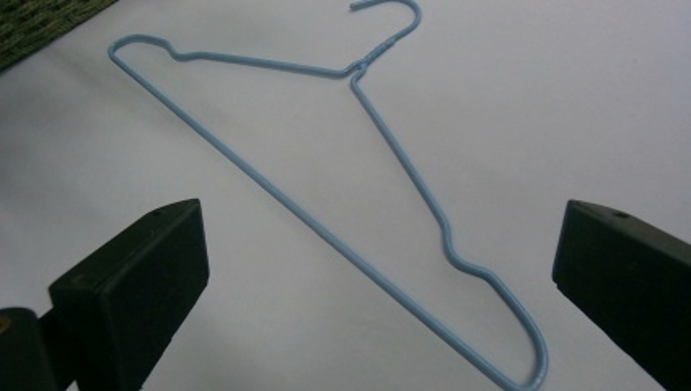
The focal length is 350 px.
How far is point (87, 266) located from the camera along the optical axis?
61mm

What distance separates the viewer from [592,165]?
212mm

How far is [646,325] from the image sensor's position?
0.231 ft

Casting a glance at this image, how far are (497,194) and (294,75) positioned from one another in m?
0.172

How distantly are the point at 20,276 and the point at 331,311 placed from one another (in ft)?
0.652

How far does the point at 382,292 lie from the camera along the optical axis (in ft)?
0.630

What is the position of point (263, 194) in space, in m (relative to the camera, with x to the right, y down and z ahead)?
(-0.052, -0.001, 0.228)

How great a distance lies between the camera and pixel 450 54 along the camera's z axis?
0.266 m

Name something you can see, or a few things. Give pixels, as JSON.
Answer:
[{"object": "hanger", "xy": [343, 178]}]

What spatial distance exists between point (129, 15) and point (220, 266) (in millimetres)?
275

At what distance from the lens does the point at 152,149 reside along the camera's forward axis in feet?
0.837

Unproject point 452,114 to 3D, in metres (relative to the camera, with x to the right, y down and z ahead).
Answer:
(0.074, -0.056, 0.240)

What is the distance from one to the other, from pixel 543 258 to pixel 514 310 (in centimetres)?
3.4

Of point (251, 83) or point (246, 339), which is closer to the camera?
point (246, 339)

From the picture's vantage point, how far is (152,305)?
68 mm

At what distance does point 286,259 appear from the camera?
207 millimetres

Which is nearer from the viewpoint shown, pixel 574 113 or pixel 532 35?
pixel 574 113
